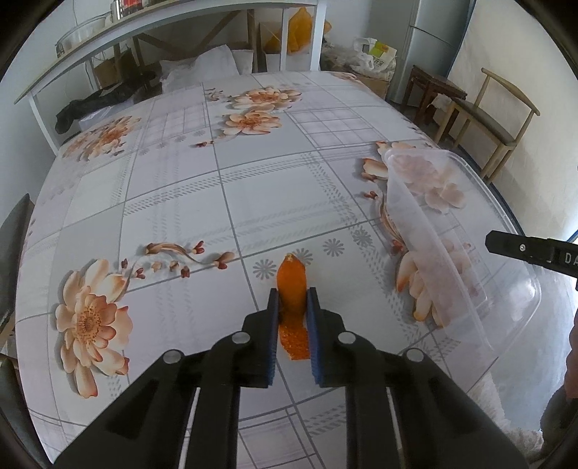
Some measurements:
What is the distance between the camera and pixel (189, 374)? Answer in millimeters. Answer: Roughly 59 millimeters.
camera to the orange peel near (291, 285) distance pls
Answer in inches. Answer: It's roughly 4.4 inches from the lens.
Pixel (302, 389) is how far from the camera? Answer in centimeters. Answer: The camera is 10.3 centimeters from pixel (302, 389).
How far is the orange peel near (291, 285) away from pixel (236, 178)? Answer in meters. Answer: 0.118 meters
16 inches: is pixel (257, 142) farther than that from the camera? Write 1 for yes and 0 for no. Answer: 0
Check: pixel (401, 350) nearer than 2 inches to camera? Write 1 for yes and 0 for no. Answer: 0
